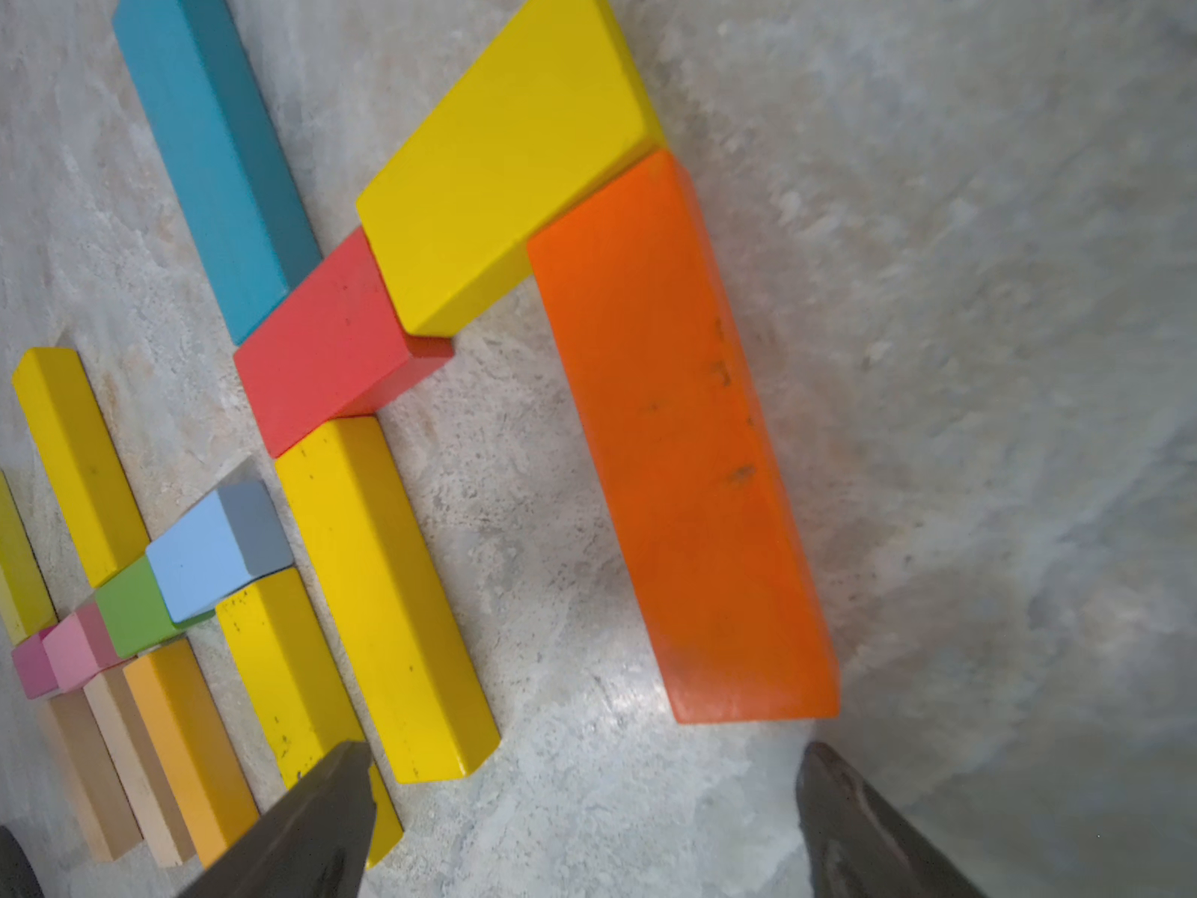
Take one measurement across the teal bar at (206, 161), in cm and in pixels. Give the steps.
Actual size ~ 3.2 cm
Edge pixels: (169, 176), (276, 136)
Size in pixels = sqrt((276 - 169)**2 + (176 - 136)**2) = 114 px
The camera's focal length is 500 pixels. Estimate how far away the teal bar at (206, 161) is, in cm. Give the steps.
Depth = focal length * actual size / size in pixels = 500 * 3.2 / 114 = 14.0 cm
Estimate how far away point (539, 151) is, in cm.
8.8
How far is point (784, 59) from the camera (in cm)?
8.1
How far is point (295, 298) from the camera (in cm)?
12.4
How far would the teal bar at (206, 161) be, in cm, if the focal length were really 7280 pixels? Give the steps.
Depth = focal length * actual size / size in pixels = 7280 * 3.2 / 114 = 204.4 cm
